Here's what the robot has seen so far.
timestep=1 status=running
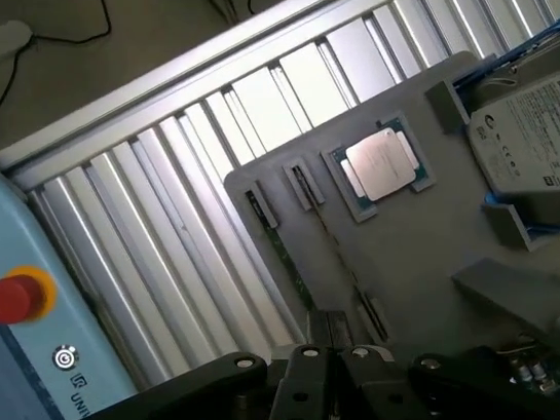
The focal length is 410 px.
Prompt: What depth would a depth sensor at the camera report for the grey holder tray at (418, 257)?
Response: 29.4 centimeters

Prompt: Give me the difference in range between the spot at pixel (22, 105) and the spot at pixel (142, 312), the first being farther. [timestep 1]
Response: 83.0 centimeters

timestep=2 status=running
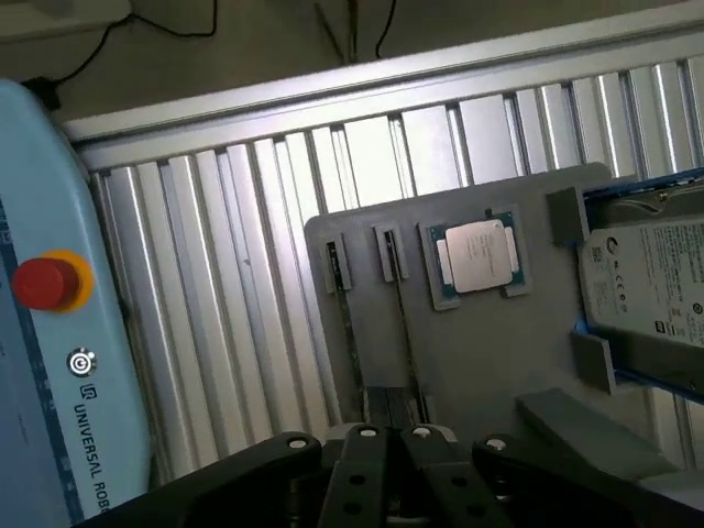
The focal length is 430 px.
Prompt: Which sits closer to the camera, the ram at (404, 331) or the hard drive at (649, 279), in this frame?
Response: The hard drive

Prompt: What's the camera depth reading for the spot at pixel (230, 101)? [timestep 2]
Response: 28.9 centimeters

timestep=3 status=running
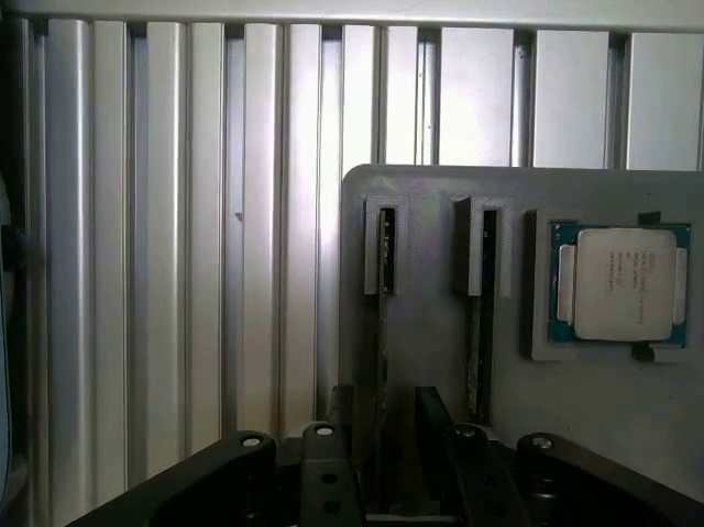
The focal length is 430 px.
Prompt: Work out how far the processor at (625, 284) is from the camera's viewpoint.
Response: 16.0 centimeters

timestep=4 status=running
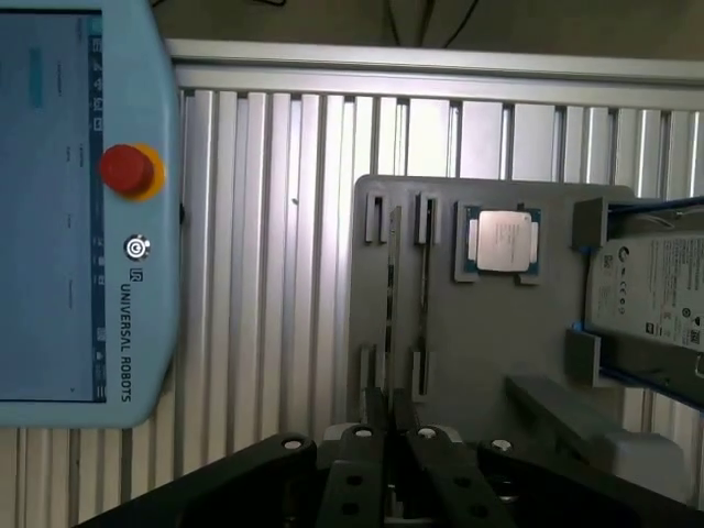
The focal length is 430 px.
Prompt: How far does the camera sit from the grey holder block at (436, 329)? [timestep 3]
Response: 17.3 centimeters

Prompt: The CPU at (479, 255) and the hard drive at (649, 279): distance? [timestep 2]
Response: 9.0 centimeters

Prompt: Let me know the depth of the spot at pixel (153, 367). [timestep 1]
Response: 31.3 centimeters

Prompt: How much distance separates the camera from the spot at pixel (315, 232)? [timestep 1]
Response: 29.6 centimeters

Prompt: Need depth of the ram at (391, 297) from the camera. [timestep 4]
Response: 31.6 centimeters

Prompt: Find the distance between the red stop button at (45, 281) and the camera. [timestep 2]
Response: 23.1 centimeters

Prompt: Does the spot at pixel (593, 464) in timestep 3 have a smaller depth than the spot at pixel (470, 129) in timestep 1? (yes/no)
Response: Yes

